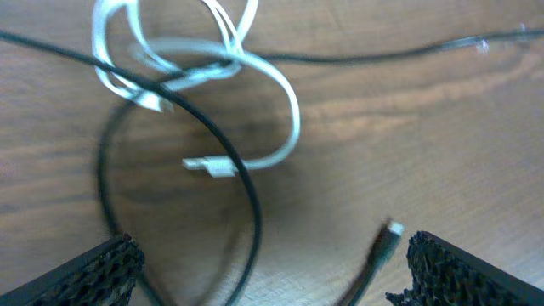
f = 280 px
Next: the surface at 386,222 or the surface at 483,72, which is closer to the camera?
surface at 386,222
Would the surface at 92,25 be more than 38 cm from the camera in this shot?
No
depth check: the surface at 231,19 beyond the surface at 433,64?
No
